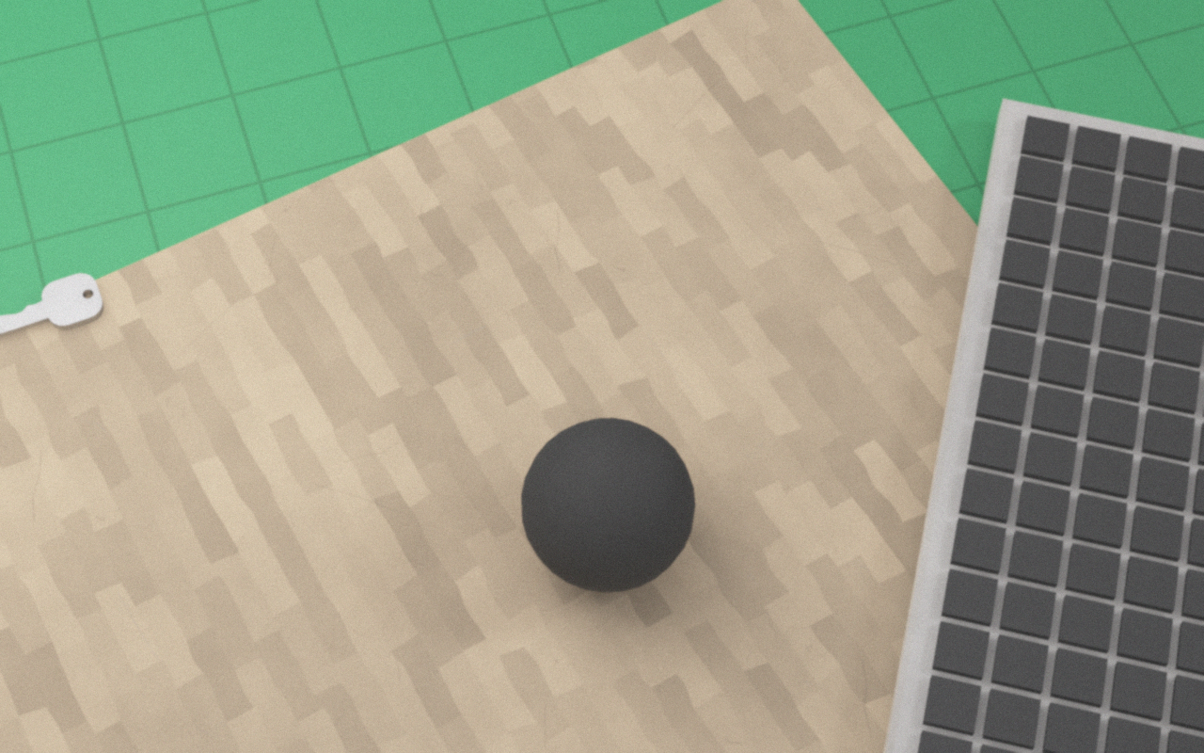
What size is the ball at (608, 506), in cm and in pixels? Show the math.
Physical size ≈ 5.5 cm
Edge pixels: (608, 418), (608, 591)
Apparent size = 591 − 418 = 173 px
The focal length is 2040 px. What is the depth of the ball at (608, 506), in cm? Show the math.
Depth = focal length × physical size / apparent size = 2040 × 5.5 / 173 = 64.9 cm
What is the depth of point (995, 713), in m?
0.644
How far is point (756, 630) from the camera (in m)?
0.675
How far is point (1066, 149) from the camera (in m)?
0.753
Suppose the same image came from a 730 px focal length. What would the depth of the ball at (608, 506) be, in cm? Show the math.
Depth = focal length × physical size / apparent size = 730 × 5.5 / 173 = 23.2 cm
